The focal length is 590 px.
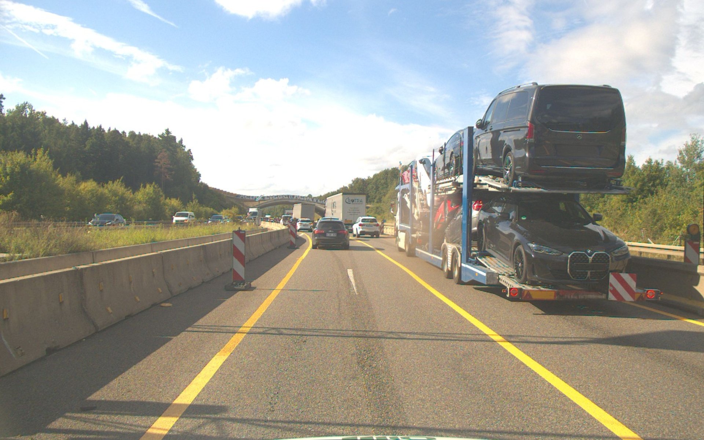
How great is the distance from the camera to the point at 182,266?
1239cm

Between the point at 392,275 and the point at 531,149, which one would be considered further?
the point at 392,275

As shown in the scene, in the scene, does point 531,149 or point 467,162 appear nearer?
point 531,149

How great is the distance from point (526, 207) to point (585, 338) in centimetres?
393

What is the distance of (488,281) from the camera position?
1142 centimetres

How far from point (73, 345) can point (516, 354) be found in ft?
16.8

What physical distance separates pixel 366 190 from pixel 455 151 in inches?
1822

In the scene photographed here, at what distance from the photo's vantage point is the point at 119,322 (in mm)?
8322

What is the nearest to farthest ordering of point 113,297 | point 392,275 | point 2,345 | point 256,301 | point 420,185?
point 2,345 → point 113,297 → point 256,301 → point 392,275 → point 420,185

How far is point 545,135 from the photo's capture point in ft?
32.9

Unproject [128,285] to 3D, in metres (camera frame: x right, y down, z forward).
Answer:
(-3.53, 1.01, 9.10)

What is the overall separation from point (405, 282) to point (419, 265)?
5.21 metres

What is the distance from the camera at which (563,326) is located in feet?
28.5

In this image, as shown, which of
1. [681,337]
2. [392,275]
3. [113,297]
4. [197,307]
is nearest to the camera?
[681,337]

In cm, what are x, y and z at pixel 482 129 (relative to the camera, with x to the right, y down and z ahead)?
(278, -185, 1318)

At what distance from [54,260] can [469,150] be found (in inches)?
336

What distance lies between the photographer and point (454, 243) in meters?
15.1

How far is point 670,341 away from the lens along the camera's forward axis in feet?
25.2

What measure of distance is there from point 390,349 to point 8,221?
774 centimetres

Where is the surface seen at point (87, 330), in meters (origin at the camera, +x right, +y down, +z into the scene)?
(-3.31, 1.34, 7.25)

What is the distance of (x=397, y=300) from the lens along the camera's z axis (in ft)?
36.5

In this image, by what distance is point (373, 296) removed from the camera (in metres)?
11.6

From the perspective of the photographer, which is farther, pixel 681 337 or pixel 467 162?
pixel 467 162
